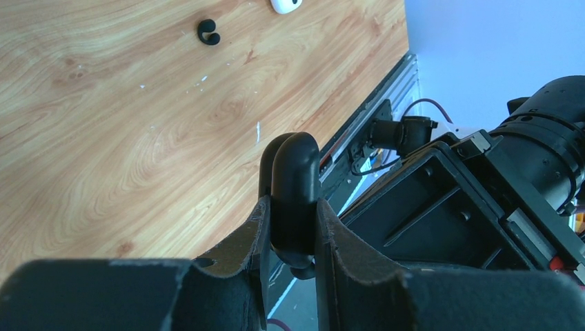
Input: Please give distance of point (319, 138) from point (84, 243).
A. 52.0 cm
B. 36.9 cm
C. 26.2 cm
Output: B. 36.9 cm
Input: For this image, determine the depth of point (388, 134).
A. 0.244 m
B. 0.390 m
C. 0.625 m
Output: C. 0.625 m
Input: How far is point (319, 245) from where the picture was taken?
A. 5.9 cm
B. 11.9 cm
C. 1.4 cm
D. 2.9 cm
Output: B. 11.9 cm
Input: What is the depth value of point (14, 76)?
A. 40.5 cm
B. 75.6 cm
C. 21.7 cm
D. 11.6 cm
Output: C. 21.7 cm
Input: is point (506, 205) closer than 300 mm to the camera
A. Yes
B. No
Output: A. Yes
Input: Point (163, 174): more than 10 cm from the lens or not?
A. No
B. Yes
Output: B. Yes
